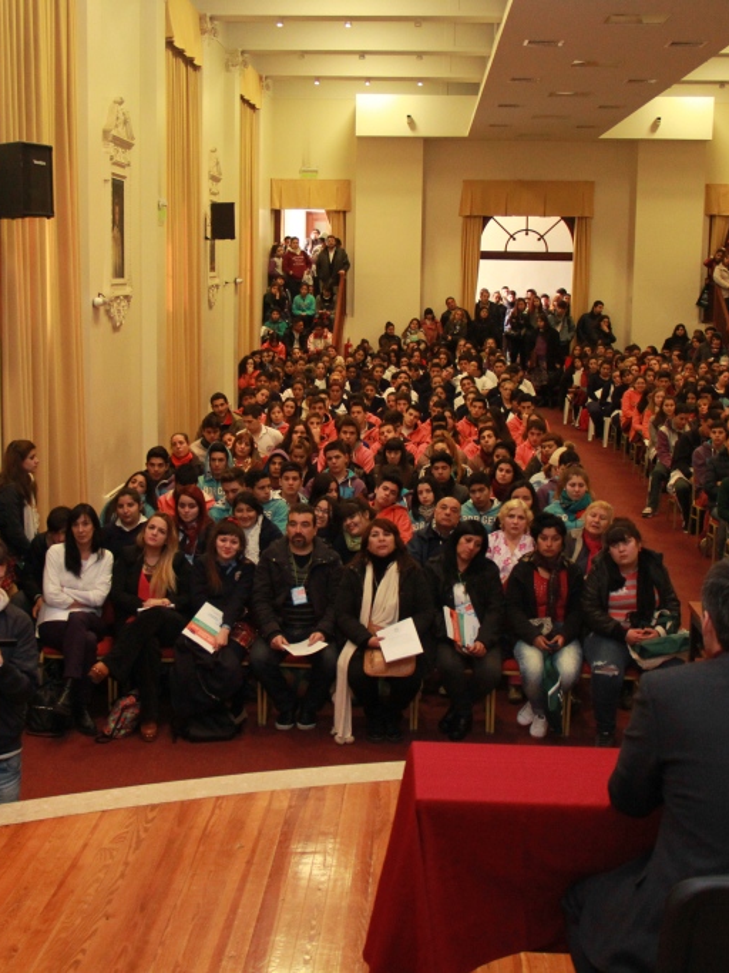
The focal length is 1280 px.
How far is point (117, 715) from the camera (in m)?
6.62
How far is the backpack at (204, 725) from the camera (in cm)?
660.2
